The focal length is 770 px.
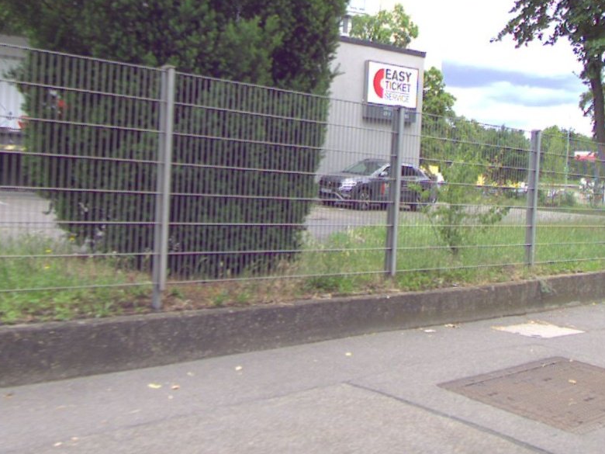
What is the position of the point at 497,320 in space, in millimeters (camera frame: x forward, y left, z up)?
(7659, -1876, -859)

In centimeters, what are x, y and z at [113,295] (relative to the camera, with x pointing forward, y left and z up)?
(526, 131, -45)

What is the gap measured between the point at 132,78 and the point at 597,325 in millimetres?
5096

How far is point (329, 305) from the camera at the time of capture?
6106 millimetres

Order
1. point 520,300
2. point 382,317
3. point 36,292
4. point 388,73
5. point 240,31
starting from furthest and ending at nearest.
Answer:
point 388,73 > point 520,300 > point 382,317 > point 240,31 > point 36,292

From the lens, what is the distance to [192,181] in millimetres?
5995

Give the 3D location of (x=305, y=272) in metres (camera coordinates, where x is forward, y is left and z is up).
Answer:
(6.77, -0.02, -0.38)

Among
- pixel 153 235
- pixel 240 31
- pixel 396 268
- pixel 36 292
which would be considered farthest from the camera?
pixel 396 268

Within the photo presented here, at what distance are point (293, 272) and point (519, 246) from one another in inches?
141

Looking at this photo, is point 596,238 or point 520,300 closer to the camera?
point 520,300

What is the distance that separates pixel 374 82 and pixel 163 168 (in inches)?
884

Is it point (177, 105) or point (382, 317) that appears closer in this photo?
point (177, 105)

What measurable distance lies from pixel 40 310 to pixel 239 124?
2089 mm

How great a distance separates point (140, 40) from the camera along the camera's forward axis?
5.73 metres

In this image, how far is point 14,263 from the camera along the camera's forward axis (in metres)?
5.36

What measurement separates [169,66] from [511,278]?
181 inches

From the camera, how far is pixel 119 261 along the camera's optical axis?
6.17 metres

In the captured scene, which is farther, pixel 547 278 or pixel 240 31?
pixel 547 278

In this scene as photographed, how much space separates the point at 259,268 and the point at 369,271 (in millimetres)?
1362

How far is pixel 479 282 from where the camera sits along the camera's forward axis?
769cm

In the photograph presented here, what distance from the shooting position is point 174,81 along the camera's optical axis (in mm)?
5641

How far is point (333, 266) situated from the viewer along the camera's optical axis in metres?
6.85

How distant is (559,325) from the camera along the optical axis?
25.0ft
